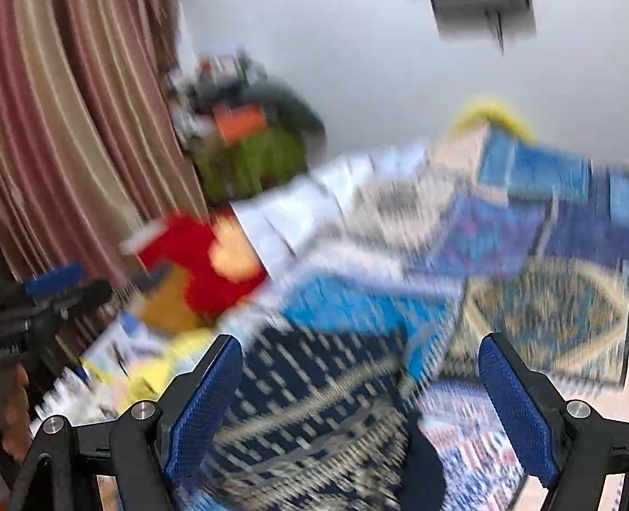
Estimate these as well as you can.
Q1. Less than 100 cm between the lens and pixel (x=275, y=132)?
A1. nope

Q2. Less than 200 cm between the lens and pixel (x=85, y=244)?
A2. yep

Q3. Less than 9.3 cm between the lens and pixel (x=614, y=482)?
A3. nope

